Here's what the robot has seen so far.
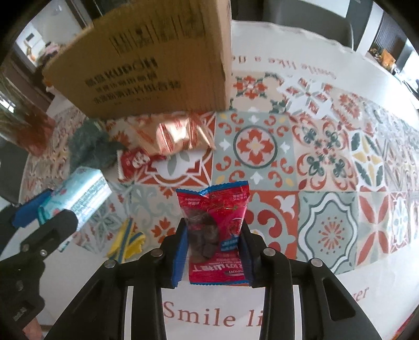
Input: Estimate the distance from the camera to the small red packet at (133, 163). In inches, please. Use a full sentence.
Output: The z-distance from the camera to the small red packet at (133, 163) is 6.6 in.
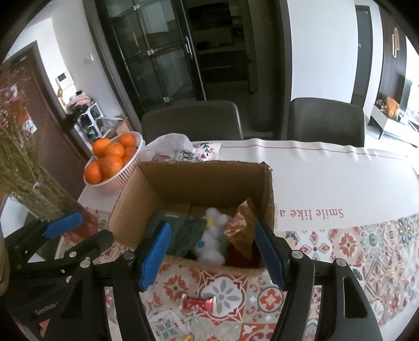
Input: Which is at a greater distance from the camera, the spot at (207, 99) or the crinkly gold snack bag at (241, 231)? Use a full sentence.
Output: Between the spot at (207, 99) and the crinkly gold snack bag at (241, 231), the one lying at greater depth is the spot at (207, 99).
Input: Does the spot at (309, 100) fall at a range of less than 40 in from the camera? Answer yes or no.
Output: yes
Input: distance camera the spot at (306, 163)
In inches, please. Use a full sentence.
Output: The spot at (306, 163) has a depth from the camera of 15.8 in.
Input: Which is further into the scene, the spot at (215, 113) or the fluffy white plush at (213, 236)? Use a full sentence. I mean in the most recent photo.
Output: Between the spot at (215, 113) and the fluffy white plush at (213, 236), the object deeper in the scene is the spot at (215, 113).
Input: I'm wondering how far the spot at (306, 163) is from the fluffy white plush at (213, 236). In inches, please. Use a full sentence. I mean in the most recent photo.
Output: Measured point to point, the fluffy white plush at (213, 236) and the spot at (306, 163) are 13.2 in apart.
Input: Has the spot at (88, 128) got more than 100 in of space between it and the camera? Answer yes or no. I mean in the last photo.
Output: no
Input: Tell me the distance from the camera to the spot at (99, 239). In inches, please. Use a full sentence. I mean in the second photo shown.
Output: The distance between the camera and the spot at (99, 239) comes out to 4.3 in.
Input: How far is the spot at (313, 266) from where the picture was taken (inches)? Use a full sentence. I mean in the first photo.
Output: The spot at (313, 266) sits 2.4 in from the camera.
